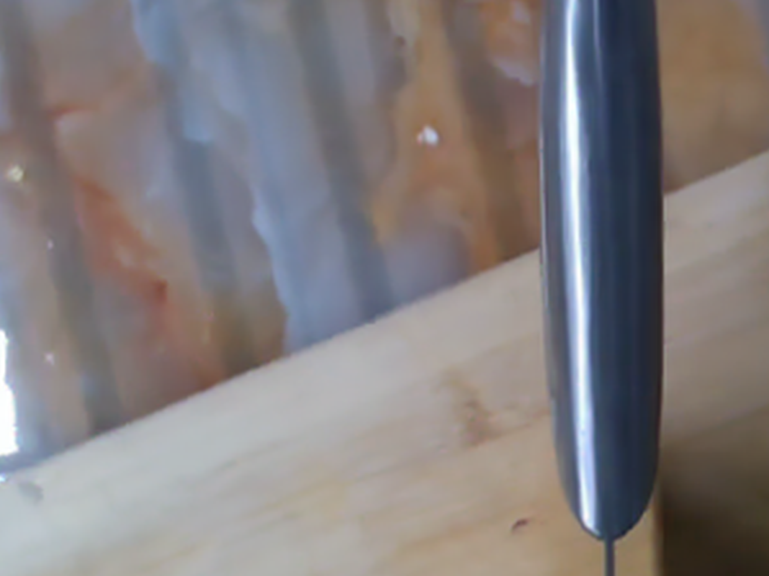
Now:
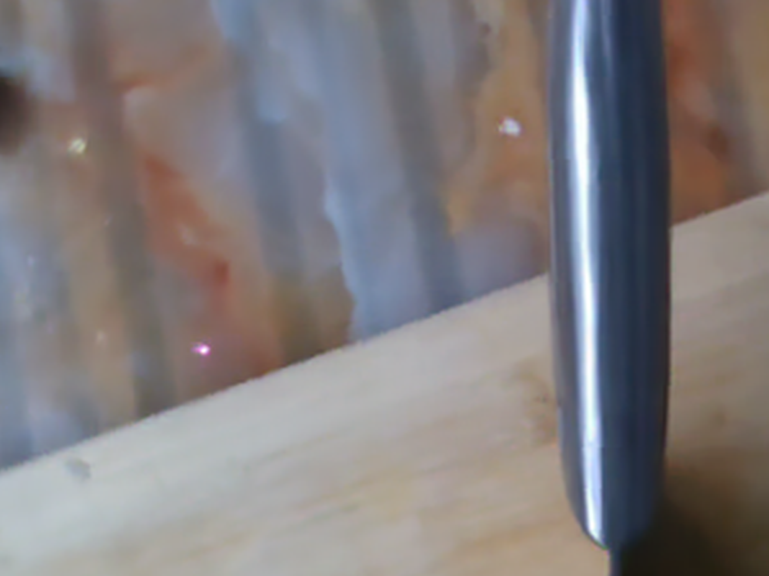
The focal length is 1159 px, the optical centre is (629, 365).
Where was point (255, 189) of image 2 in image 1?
[188, 209]
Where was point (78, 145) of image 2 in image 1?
[15, 173]
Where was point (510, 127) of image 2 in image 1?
[429, 136]
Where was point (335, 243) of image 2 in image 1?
[268, 258]
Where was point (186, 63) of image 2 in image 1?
[113, 90]
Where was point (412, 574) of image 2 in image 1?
[358, 574]
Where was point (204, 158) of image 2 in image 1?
[136, 182]
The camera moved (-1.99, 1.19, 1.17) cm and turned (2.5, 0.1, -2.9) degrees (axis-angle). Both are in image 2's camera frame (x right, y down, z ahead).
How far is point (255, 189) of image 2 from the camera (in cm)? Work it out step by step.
In image 1: (188, 209)
Lens distortion: small
Corrected for the turn = (188, 209) rotated by (-2.5, -0.1, 2.9) degrees = (195, 238)
Parallax in x = 195 - 255 = -60 px
Pixels from centre = 195 - 629 = -434 px
Depth = (focal length × move right - pixels from centre × move ahead) / parallax = (1159 × (-1.99) - (-434) × 1.17) / (-60) = (-2306.41 - (-507.78)) / (-60) = -1798.63 / (-60) = 30.0 cm
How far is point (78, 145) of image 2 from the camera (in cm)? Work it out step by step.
In image 1: (15, 173)
Lens distortion: small
Corrected for the turn = (15, 173) rotated by (-2.5, -0.1, 2.9) degrees = (26, 194)
Parallax in x = 26 - 78 = -52 px
Pixels from centre = 26 - 629 = -603 px
Depth = (focal length × move right - pixels from centre × move ahead) / parallax = (1159 × (-1.99) - (-603) × 1.17) / (-52) = (-2306.41 - (-705.51)) / (-52) = -1600.9 / (-52) = 30.8 cm
